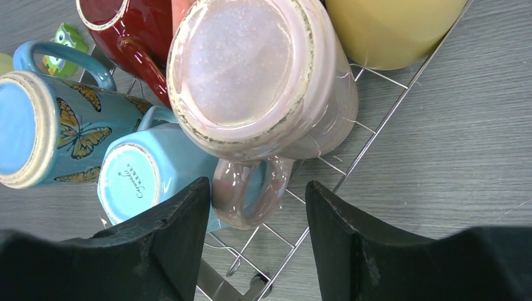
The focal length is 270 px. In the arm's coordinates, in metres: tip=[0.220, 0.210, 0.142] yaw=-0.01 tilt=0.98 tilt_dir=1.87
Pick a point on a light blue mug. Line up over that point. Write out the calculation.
Light blue mug: at (155, 161)
Going straight down, the gripper lands at: (257, 186)
Offset right in the image ≈ -0.047 m
Offset up in the image ≈ 0.015 m
Image right, in the arm's axes = (cos(yaw), sin(yaw)) = (cos(-0.01), sin(-0.01)) = (1.000, -0.010)
Image up, in the arm's axes = (-sin(yaw), cos(yaw)) = (0.010, 1.000)
Move = offset right × image right + offset up × image up = -0.047 × (1.000, -0.010) + 0.015 × (0.010, 1.000) = (-0.047, 0.015) m
Target = tip + move = (0.220, 0.210) + (-0.047, 0.015) = (0.173, 0.225) m
Length of the move = √((-0.047)² + 0.015²) = 0.049 m
Lined up to begin with (within 0.02 m)? 0.049 ≥ 0.02, so no
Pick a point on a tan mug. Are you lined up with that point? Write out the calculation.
Tan mug: at (390, 31)
Going straight down, the gripper lands at: (257, 186)
Offset right in the image ≈ 0.068 m
Offset up in the image ≈ 0.081 m
Image right, in the arm's axes = (cos(yaw), sin(yaw)) = (cos(-0.01), sin(-0.01)) = (1.000, -0.010)
Image up, in the arm's axes = (-sin(yaw), cos(yaw)) = (0.010, 1.000)
Move = offset right × image right + offset up × image up = 0.068 × (1.000, -0.010) + 0.081 × (0.010, 1.000) = (0.069, 0.080) m
Target = tip + move = (0.220, 0.210) + (0.069, 0.080) = (0.289, 0.290) m
Length of the move = √(0.069² + 0.080²) = 0.106 m
Lined up (within 0.02 m)? 0.106 ≥ 0.02, so no
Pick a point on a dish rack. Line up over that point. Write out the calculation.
Dish rack: at (215, 286)
Going straight down, the gripper lands at: (257, 186)
Offset right in the image ≈ -0.075 m
Offset up in the image ≈ -0.097 m
Image right, in the arm's axes = (cos(yaw), sin(yaw)) = (cos(-0.01), sin(-0.01)) = (1.000, -0.010)
Image up, in the arm's axes = (-sin(yaw), cos(yaw)) = (0.010, 1.000)
Move = offset right × image right + offset up × image up = -0.075 × (1.000, -0.010) + (-0.097) × (0.010, 1.000) = (-0.076, -0.096) m
Target = tip + move = (0.220, 0.210) + (-0.076, -0.096) = (0.144, 0.114) m
Length of the move = √((-0.076)² + (-0.096)²) = 0.122 m
Lined up to begin with (within 0.02 m)? 0.122 ≥ 0.02, so no
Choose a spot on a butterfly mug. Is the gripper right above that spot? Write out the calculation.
Butterfly mug: at (65, 117)
Going straight down, the gripper lands at: (257, 186)
Offset right in the image ≈ -0.131 m
Offset up in the image ≈ 0.045 m
Image right, in the arm's axes = (cos(yaw), sin(yaw)) = (cos(-0.01), sin(-0.01)) = (1.000, -0.010)
Image up, in the arm's axes = (-sin(yaw), cos(yaw)) = (0.010, 1.000)
Move = offset right × image right + offset up × image up = -0.131 × (1.000, -0.010) + 0.045 × (0.010, 1.000) = (-0.131, 0.046) m
Target = tip + move = (0.220, 0.210) + (-0.131, 0.046) = (0.089, 0.256) m
Length of the move = √((-0.131)² + 0.046²) = 0.139 m
Lined up (within 0.02 m)? 0.139 ≥ 0.02, so no
